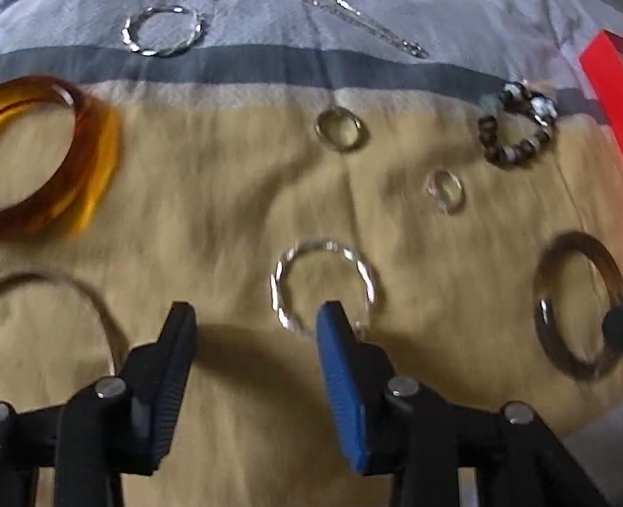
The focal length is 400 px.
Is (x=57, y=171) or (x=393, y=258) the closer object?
(x=57, y=171)

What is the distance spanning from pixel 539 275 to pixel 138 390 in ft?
0.576

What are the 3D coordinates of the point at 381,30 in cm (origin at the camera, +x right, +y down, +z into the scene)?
(4.3, -12.4, 19.8)

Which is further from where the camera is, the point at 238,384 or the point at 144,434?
the point at 238,384

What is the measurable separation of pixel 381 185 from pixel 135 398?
126 millimetres

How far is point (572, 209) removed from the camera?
19.1 cm

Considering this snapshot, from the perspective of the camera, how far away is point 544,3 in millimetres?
260

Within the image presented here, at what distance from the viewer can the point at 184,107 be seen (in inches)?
5.97

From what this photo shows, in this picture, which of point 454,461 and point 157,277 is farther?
point 157,277

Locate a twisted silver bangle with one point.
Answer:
[357, 264]

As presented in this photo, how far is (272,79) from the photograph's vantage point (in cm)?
16.7

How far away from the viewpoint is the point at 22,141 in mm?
129

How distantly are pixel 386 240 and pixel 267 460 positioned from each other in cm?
9.3

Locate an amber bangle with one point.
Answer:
[81,144]

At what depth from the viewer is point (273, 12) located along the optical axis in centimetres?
18.4

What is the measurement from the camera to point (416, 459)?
0.061m

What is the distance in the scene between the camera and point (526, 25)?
241 mm

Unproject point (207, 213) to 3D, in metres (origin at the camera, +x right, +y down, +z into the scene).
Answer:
(-0.038, -0.014, 0.142)

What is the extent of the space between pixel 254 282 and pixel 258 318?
0.51 inches
